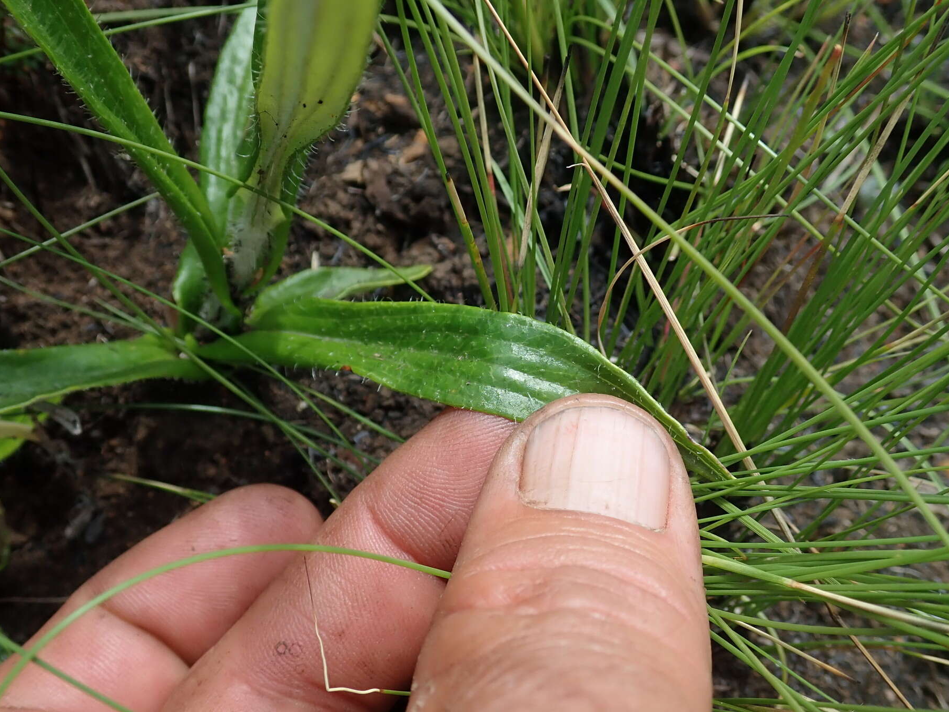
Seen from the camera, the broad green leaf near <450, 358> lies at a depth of 9 centimetres.
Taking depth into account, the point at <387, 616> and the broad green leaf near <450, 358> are 4 centimetres apart.
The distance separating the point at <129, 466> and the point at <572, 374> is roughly 7 centimetres.
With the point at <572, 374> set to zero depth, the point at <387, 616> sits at 2 centimetres.
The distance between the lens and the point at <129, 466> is 12 centimetres.
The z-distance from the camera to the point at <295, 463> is 12 centimetres.
